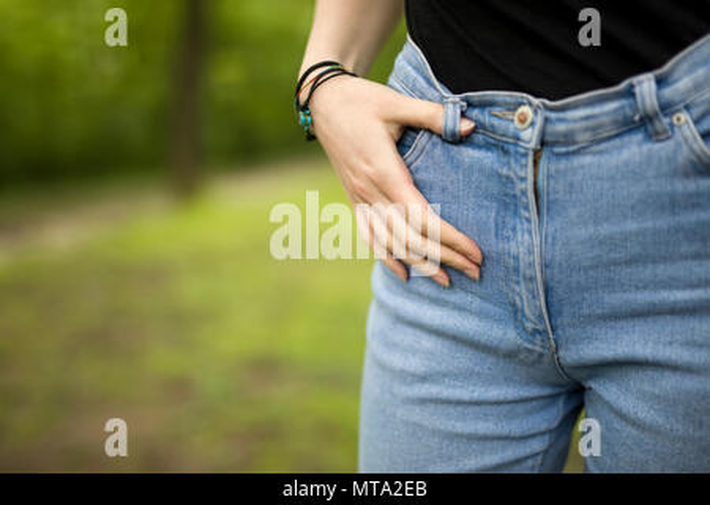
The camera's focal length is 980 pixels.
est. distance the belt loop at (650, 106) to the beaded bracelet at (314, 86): 11.7 inches
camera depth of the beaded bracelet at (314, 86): 33.7 inches
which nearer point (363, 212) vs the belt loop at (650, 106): the belt loop at (650, 106)
